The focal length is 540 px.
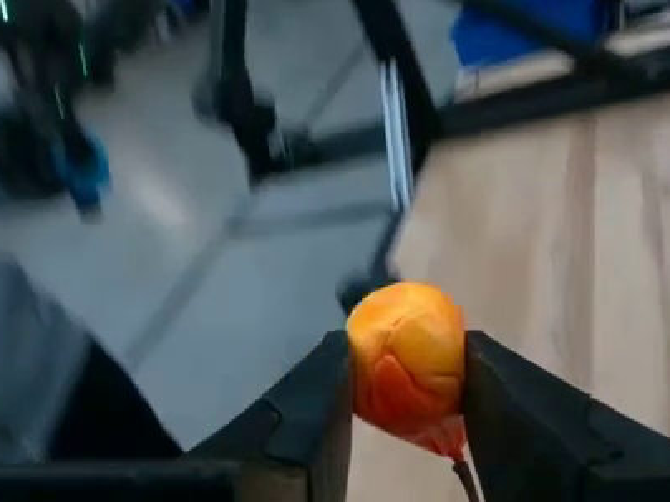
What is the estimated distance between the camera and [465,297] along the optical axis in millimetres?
435

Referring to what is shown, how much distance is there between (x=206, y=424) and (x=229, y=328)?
0.453m

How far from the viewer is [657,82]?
51.4 cm

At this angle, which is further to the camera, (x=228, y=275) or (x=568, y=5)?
(x=228, y=275)

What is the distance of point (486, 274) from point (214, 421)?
5.016ft

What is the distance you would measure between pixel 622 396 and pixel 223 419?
161.7cm

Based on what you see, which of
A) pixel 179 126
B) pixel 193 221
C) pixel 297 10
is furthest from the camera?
pixel 297 10

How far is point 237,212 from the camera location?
2.955 m

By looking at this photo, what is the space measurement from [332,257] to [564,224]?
1.775 m

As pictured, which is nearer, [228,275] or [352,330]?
[352,330]

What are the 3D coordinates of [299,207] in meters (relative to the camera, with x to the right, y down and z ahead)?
(-0.175, -0.212, 2.674)

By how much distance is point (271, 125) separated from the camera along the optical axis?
0.749 m

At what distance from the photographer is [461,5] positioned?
0.532 metres

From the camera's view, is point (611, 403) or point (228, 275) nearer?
point (611, 403)

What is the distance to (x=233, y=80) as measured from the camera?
69.0cm

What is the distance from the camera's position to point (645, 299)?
355 millimetres

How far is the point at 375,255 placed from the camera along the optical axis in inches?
20.94

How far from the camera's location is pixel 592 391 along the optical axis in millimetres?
323

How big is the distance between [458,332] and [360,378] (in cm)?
2.1

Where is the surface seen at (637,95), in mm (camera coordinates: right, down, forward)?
(302, -156, 527)

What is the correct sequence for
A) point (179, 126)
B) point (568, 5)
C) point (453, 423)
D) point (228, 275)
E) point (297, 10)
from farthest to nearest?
point (297, 10) → point (179, 126) → point (228, 275) → point (568, 5) → point (453, 423)

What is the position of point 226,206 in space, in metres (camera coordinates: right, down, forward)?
(-0.616, -0.253, 3.083)
